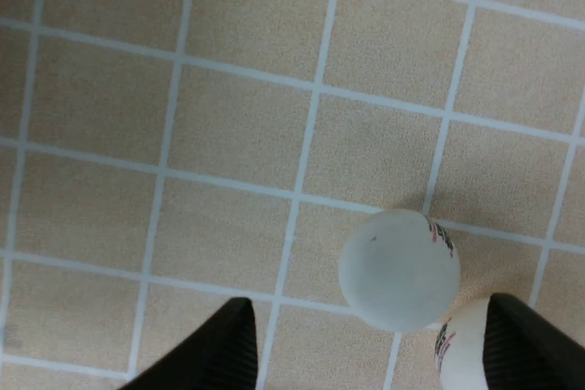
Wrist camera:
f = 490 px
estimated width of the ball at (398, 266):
3.8 cm
